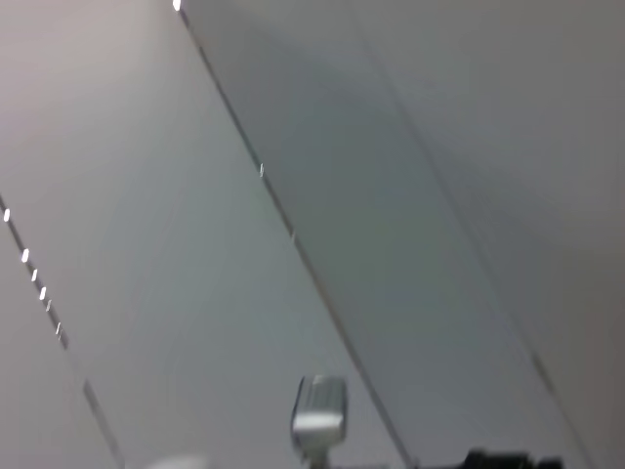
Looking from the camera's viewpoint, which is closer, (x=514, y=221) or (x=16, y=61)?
(x=514, y=221)

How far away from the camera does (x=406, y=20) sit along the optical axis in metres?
0.62

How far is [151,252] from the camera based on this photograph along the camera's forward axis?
909 mm

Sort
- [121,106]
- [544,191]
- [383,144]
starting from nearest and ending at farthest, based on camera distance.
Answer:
[544,191] < [383,144] < [121,106]

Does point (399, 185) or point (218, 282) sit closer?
point (399, 185)

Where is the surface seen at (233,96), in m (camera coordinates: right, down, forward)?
(-0.142, -0.233, 0.988)

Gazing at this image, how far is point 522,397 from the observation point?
71.3 centimetres

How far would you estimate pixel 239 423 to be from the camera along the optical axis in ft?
2.99

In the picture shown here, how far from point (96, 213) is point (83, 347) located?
0.20m

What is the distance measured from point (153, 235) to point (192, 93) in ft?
0.83

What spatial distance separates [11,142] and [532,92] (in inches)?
27.79

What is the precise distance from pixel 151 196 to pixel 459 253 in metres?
0.49

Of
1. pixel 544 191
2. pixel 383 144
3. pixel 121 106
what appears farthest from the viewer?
pixel 121 106

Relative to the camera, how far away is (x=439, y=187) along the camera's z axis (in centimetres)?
68.0

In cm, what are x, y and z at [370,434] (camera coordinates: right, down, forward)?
(8.6, 33.4, 99.9)

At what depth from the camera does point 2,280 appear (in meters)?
0.81

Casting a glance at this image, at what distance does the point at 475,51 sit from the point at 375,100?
16.7 cm

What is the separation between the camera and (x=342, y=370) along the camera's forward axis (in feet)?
3.29

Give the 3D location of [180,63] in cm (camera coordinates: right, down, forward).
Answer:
(-23.1, -28.6, 98.8)

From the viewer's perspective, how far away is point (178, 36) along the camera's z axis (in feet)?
3.27

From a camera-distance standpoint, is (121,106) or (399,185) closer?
(399,185)

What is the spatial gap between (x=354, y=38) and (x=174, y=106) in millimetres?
394

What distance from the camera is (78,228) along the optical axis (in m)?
0.87
